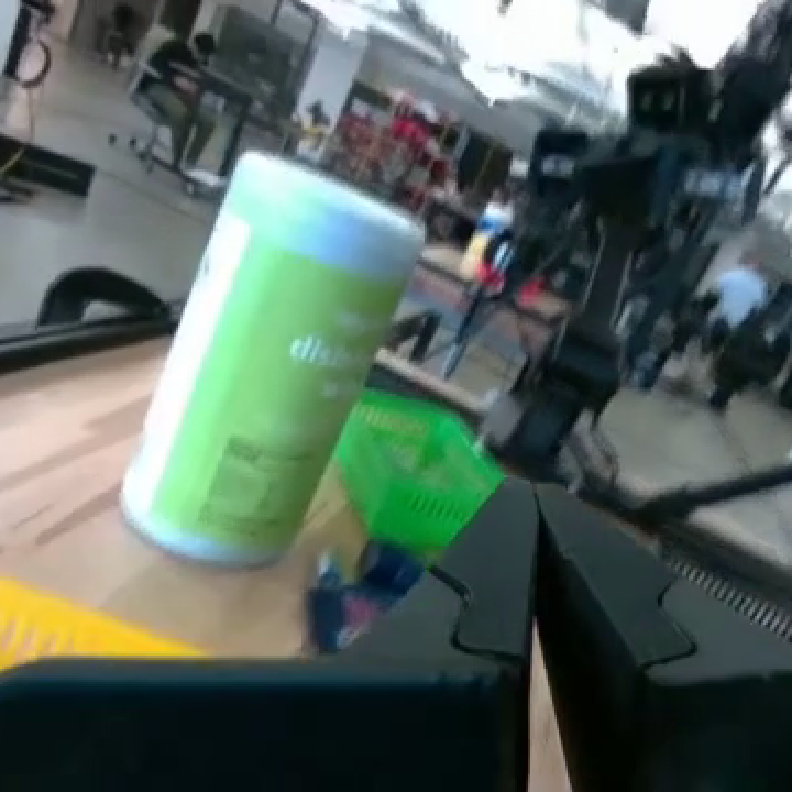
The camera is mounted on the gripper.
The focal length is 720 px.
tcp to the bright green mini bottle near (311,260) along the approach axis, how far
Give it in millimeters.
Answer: approx. 254 millimeters
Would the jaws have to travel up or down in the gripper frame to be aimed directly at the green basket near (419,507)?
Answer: down
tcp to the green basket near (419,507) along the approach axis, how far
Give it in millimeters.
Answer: approx. 356 millimeters
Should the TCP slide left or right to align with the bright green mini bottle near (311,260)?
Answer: left
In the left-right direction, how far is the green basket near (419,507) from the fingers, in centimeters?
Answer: left by 4.3 centimeters
